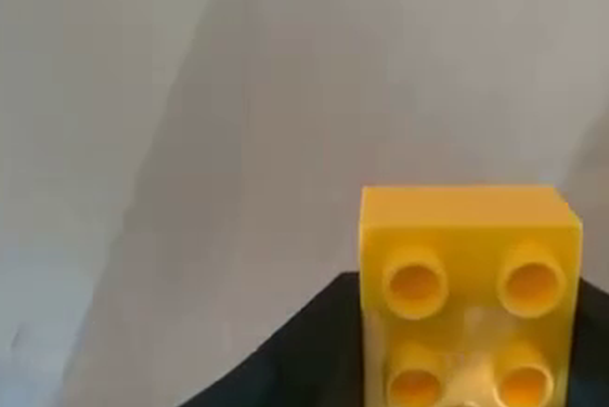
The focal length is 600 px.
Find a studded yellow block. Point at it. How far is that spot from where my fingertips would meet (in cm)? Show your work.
Where the fingertips would meet: at (447, 312), depth ~ 10.9 cm
Studded yellow block: at (470, 248), depth ~ 8.4 cm
Ahead = object depth - fingertip depth = 8.4 - 10.9 = -2.5 cm
Right of the fingertips ~ 0.1 cm
Down from the fingertips ~ -1.3 cm
Straight-line distance = sqrt(ahead**2 + right**2 + down**2) = sqrt((-2.5)**2 + 0.1**2 + (-1.3)**2) = 2.8 cm
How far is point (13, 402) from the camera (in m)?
0.14
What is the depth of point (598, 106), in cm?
15.2
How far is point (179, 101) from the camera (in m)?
0.14
